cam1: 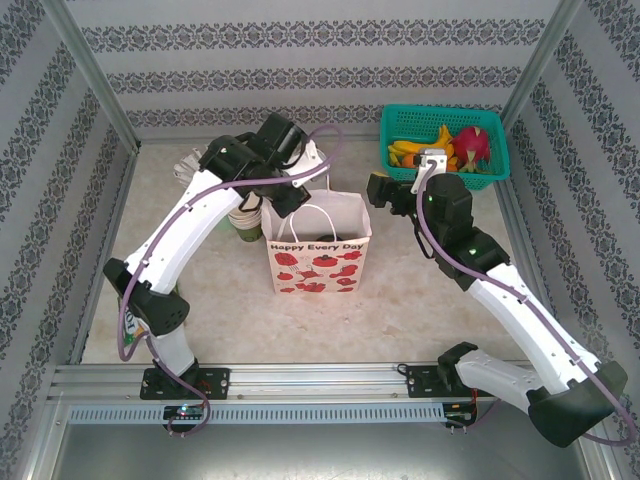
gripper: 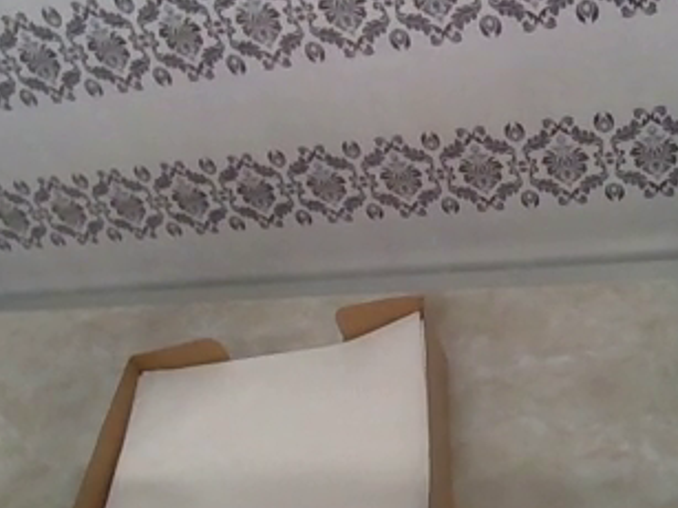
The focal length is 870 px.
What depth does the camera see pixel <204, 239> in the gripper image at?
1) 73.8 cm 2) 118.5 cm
1) 73.8 cm
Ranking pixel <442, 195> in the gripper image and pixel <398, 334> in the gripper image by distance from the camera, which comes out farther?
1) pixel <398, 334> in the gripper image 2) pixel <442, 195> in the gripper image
2) pixel <442, 195> in the gripper image
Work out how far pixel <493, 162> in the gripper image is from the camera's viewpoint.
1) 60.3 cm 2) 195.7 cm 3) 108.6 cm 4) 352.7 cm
1) 60.3 cm
